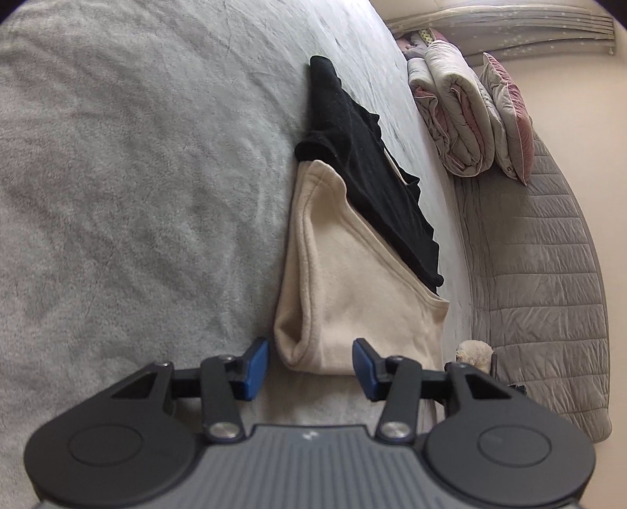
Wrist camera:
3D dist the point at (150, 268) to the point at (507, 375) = 1.072 m
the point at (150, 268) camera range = 0.104 m
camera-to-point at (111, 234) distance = 0.090 m
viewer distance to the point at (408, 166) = 0.517 m
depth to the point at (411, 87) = 0.900 m
